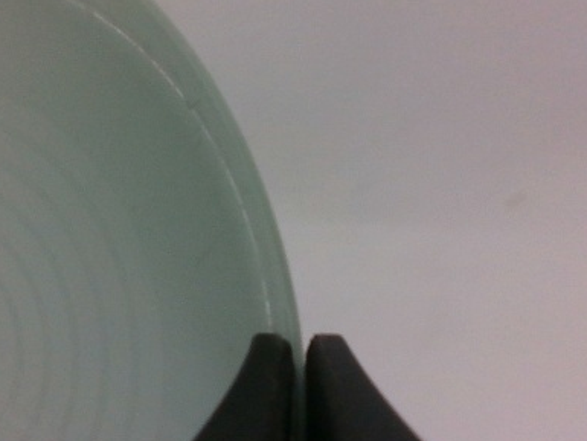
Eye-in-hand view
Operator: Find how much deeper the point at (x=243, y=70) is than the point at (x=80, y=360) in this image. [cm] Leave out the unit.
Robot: 14.2
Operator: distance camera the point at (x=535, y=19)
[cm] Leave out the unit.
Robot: 26.5
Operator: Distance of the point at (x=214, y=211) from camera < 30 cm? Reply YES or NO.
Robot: YES.
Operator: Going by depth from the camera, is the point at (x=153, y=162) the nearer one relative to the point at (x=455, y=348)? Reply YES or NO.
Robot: YES.
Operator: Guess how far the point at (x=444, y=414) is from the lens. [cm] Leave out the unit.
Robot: 25.4
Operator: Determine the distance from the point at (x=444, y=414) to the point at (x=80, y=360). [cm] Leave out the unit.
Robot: 15.5
